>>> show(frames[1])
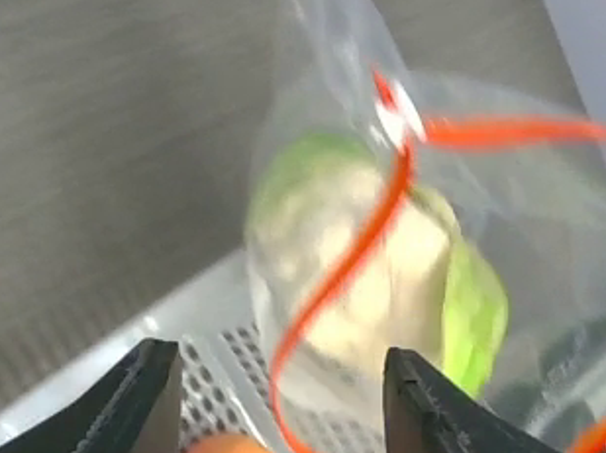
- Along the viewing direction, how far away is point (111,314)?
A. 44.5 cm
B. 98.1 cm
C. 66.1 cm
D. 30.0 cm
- A.
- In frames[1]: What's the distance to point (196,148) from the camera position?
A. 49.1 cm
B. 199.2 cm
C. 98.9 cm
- A.
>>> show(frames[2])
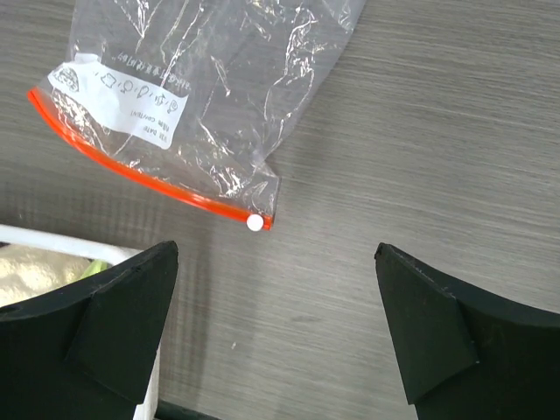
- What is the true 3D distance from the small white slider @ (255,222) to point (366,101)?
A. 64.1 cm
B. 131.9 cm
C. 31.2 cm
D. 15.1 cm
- D.
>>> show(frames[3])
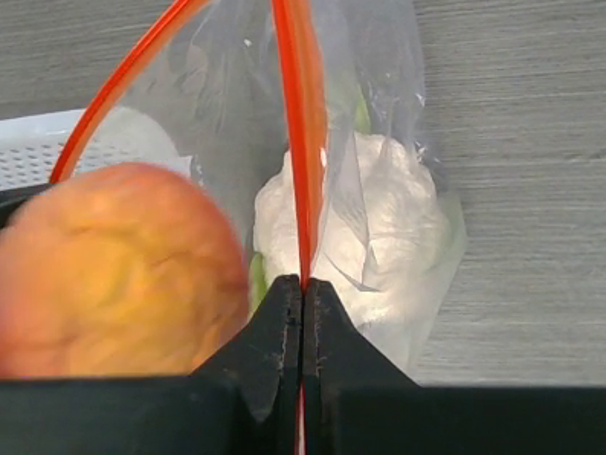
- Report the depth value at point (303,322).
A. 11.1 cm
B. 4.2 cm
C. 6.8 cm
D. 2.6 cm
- A.
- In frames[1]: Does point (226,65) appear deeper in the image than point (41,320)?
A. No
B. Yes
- B.
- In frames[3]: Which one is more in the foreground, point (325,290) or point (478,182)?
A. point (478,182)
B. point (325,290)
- B.
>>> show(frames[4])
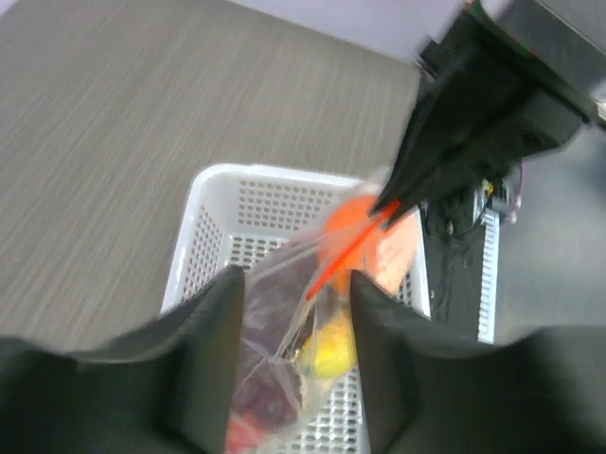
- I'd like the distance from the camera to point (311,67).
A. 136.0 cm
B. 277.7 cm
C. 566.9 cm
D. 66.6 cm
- D.
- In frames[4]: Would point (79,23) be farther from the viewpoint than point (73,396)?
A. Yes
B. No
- A.
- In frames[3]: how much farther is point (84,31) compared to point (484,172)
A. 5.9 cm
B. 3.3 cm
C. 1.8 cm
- A.
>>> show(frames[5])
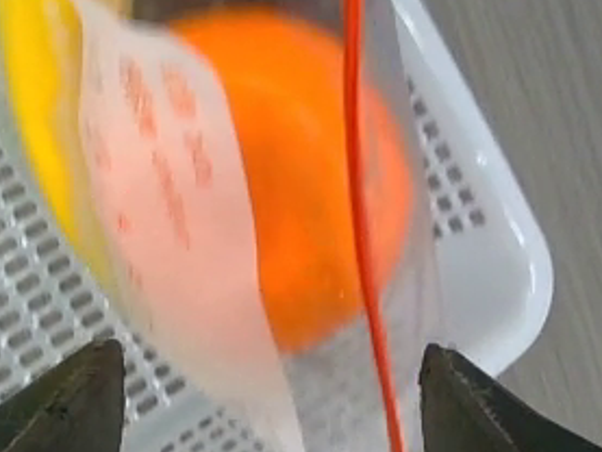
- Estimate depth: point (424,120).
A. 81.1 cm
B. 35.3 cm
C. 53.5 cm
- B.
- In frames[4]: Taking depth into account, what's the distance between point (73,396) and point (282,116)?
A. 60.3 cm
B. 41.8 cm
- A.
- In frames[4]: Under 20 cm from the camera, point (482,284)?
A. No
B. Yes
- A.
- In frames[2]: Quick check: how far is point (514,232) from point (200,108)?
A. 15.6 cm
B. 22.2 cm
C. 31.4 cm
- C.
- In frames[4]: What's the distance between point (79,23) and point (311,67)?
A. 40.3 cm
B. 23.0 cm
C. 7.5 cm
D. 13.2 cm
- A.
